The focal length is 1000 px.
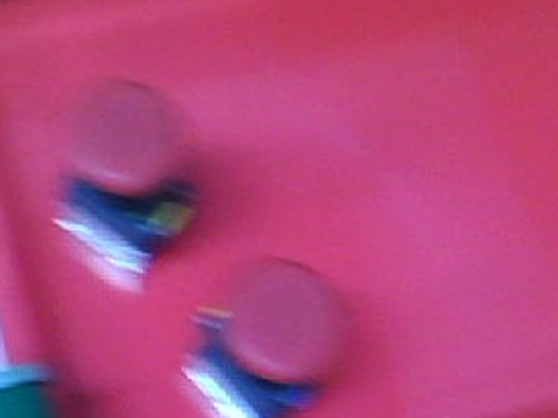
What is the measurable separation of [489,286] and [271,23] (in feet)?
0.458

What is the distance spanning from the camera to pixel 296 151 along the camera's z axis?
411 mm

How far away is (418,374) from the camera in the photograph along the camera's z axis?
1.254 feet

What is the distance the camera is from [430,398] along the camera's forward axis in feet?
1.245

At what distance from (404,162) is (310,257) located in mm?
58

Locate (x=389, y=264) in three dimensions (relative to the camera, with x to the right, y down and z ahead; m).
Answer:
(0.043, 0.022, 0.398)

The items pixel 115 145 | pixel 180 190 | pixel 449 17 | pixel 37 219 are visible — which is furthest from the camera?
pixel 449 17

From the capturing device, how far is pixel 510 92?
438 millimetres

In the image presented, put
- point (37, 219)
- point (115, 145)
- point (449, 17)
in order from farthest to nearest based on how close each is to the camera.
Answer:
point (449, 17), point (37, 219), point (115, 145)

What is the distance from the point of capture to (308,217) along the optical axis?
0.401 meters

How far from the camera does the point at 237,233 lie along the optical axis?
393 millimetres

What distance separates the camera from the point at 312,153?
0.411 meters

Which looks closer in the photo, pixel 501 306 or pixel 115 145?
pixel 115 145

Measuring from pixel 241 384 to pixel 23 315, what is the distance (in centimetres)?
7.8

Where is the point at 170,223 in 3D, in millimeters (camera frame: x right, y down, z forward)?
(-38, 5, 351)

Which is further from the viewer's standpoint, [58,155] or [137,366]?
[58,155]

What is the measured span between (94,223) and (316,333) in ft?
0.329

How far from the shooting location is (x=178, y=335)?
14.64 inches

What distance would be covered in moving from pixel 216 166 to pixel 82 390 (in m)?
0.106

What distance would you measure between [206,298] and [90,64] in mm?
109

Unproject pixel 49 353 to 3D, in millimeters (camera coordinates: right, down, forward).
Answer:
(-83, 52, 354)

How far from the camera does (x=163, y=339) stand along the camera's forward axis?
0.370m
